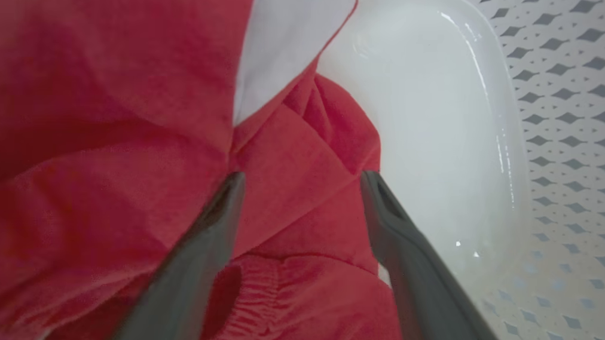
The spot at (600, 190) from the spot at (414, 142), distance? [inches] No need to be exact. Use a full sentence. The segment joining the spot at (600, 190) and the spot at (414, 142) has a length of 4 in.
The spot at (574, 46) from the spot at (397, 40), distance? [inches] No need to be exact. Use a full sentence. The segment joining the spot at (574, 46) and the spot at (397, 40) has a length of 3 in.
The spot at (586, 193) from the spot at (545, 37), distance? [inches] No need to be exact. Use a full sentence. The segment joining the spot at (586, 193) and the spot at (545, 37) has a length of 3 in.
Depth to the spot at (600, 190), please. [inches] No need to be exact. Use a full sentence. Along the camera's viewing axis, the spot at (600, 190) is 5 in out.
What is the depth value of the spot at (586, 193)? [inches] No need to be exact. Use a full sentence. The distance from the camera to the spot at (586, 193) comes out to 5 in.
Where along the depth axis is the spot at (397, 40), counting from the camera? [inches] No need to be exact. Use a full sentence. The z-distance from the camera to the spot at (397, 40) is 6 in.
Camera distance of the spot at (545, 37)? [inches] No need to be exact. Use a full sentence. Measured from the camera, the spot at (545, 37) is 5 in away.
